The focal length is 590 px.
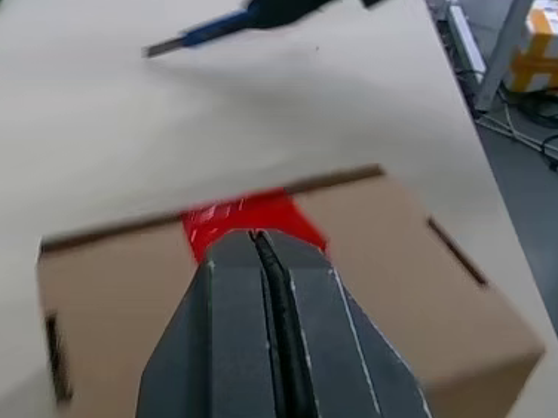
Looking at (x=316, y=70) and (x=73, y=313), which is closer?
(x=73, y=313)

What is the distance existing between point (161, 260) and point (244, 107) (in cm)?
20.0

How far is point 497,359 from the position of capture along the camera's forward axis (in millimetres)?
182

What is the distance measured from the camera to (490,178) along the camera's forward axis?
352mm

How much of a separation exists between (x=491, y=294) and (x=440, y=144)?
7.23 inches

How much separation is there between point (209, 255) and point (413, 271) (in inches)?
5.48

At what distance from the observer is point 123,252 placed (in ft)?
0.666

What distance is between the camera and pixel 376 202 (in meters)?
0.232

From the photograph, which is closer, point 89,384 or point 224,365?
point 224,365

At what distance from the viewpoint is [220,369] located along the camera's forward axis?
0.195 ft

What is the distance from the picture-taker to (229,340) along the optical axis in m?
0.063

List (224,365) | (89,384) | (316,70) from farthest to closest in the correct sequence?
1. (316,70)
2. (89,384)
3. (224,365)

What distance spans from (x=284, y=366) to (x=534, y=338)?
0.483 ft

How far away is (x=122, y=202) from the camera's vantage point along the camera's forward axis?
31.0 cm

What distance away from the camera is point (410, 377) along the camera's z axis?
65 millimetres

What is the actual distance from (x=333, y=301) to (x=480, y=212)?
0.914 feet

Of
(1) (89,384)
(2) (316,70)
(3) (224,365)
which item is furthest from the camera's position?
(2) (316,70)

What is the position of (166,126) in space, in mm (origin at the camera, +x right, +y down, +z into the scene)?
(-71, -51, 364)

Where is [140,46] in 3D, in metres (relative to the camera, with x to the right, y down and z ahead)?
(-0.105, -0.123, 0.437)

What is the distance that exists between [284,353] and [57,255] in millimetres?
158

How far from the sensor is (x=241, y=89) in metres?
0.397

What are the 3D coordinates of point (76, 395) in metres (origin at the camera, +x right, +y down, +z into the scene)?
(-0.058, 0.053, 0.162)
